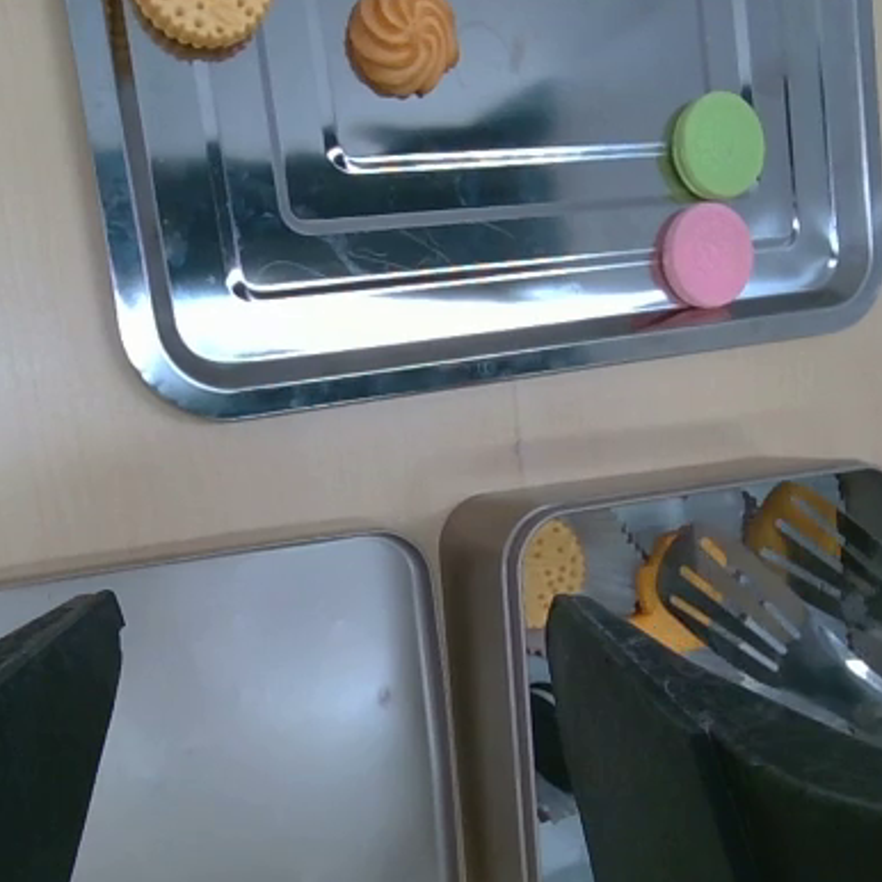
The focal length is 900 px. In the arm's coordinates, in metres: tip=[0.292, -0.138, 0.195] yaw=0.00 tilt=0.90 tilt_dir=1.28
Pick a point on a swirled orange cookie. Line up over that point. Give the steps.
Swirled orange cookie: pixel (403, 26)
Spot straight below the gripper: (180, 542)
Gap right in the image ~ 0.080 m
Gap up in the image ~ 0.185 m
Image right, in the arm's axes = (cos(yaw), sin(yaw)) = (cos(0.00), sin(0.00)) = (1.000, 0.000)
Image up, in the arm's axes = (-sin(yaw), cos(yaw)) = (0.000, 1.000)
Move = gap right * image right + gap up * image up = 0.080 * (1.000, 0.000) + 0.185 * (0.000, 1.000) = (0.080, 0.185) m
Goal = tip + move = (0.292, -0.138) + (0.080, 0.185) = (0.372, 0.047) m
Length of the move = sqrt(0.080**2 + 0.185**2) = 0.202 m
Lined up to begin with (within 0.02 m)? 0.202 >= 0.02, so no
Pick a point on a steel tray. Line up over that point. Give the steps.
Steel tray: pixel (323, 243)
Spot straight below the gripper: (180, 542)
Gap right in the image ~ 0.054 m
Gap up in the image ~ 0.109 m
Image right, in the arm's axes = (cos(yaw), sin(yaw)) = (cos(0.00), sin(0.00)) = (1.000, 0.000)
Image up, in the arm's axes = (-sin(yaw), cos(yaw)) = (0.000, 1.000)
Move = gap right * image right + gap up * image up = 0.054 * (1.000, 0.000) + 0.109 * (0.000, 1.000) = (0.054, 0.109) m
Goal = tip + move = (0.292, -0.138) + (0.054, 0.109) = (0.346, -0.029) m
Length of the move = sqrt(0.054**2 + 0.109**2) = 0.122 m
Lined up to begin with (within 0.02 m)? 0.122 >= 0.02, so no
